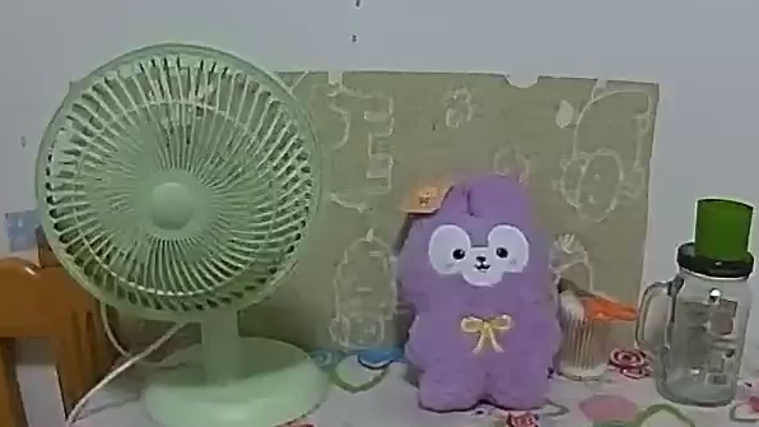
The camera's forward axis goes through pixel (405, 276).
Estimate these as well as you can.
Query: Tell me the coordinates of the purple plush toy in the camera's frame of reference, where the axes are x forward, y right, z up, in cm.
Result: (69.8, 4.6, 3.7)
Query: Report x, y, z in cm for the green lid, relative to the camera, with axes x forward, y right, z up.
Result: (65.1, 26.2, 8.1)
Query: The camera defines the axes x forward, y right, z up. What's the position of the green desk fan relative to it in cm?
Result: (52.7, -16.8, 11.0)
